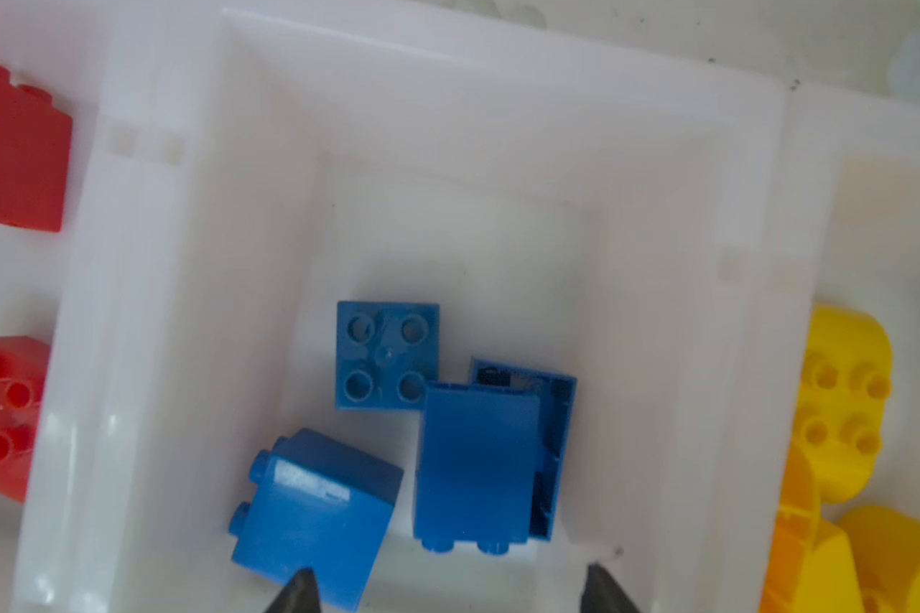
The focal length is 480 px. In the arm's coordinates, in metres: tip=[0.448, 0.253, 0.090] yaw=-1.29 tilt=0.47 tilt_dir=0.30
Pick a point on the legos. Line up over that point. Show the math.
Legos: at (475, 459)
Spot straight below the gripper: (455, 497)
Gap right in the picture ~ 0.005 m
Gap up in the picture ~ 0.010 m
Picture right, in the arm's axes = (cos(yaw), sin(yaw)) = (cos(-1.29), sin(-1.29)) = (0.277, -0.961)
Picture up, in the arm's axes = (-sin(yaw), cos(yaw)) = (0.961, 0.277)
Move = gap right * picture right + gap up * picture up = 0.005 * (0.277, -0.961) + 0.010 * (0.961, 0.277) = (0.011, -0.002) m
Goal = tip + move = (0.448, 0.253) + (0.011, -0.002) = (0.459, 0.251) m
Distance to move = sqrt(0.011**2 + (-0.002)**2) = 0.011 m
Lined up before the move (within 0.02 m)? 0.011 < 0.02, so yes
